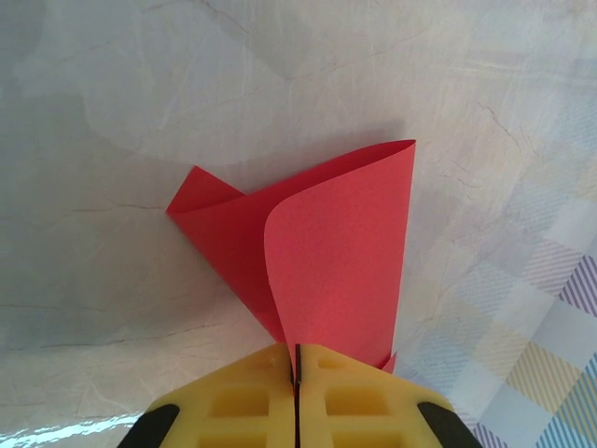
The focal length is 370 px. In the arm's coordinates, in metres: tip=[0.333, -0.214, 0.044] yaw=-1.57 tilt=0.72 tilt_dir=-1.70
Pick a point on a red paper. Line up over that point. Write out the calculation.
Red paper: pixel (308, 247)
Spot straight below the gripper: (238, 310)
Error right in the picture ≈ 0.017 m
Error up in the picture ≈ 0.020 m
Picture right, in the arm's axes = (cos(yaw), sin(yaw)) = (cos(-1.57), sin(-1.57)) = (0.001, -1.000)
Picture up, in the arm's axes = (-sin(yaw), cos(yaw)) = (1.000, 0.001)
Move = error right × picture right + error up × picture up = 0.017 × (0.001, -1.000) + 0.020 × (1.000, 0.001) = (0.020, -0.017) m
Target = tip + move = (0.333, -0.214) + (0.020, -0.017) = (0.353, -0.231) m
Length of the move = √(0.020² + (-0.017)²) = 0.026 m
Lined up before the move (within 0.02 m)? 0.026 ≥ 0.02, so no
